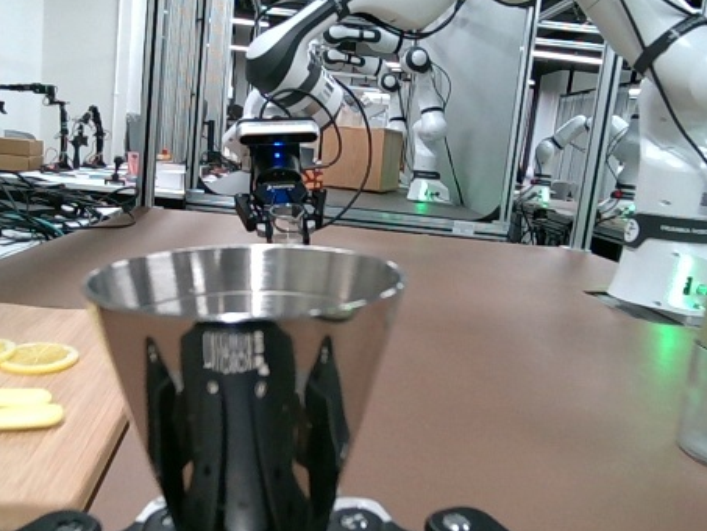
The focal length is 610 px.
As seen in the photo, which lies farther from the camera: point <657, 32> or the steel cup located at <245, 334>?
Point <657, 32>
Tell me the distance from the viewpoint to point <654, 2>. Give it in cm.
78.6 centimetres
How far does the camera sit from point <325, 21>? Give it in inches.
32.5 inches
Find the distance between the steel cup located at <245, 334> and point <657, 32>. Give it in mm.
877 millimetres
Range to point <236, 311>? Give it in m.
0.127 metres
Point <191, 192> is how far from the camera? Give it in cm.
212.4 centimetres
